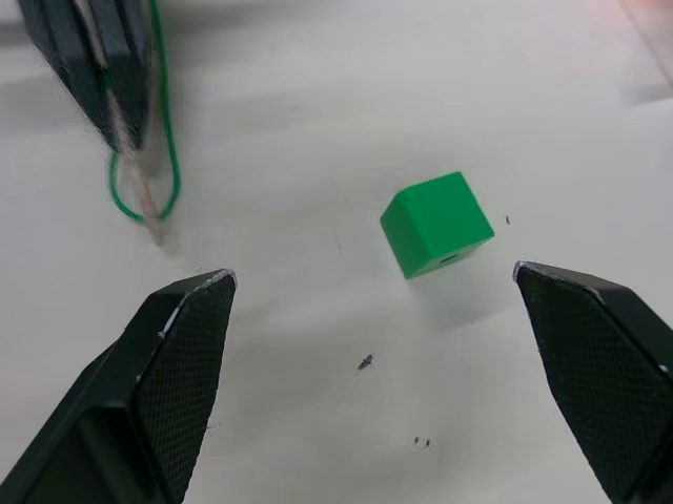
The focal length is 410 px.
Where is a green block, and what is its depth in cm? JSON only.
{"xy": [433, 223], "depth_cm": 14.5}
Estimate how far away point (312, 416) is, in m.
0.138
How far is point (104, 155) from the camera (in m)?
0.160
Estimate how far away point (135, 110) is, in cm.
13.7
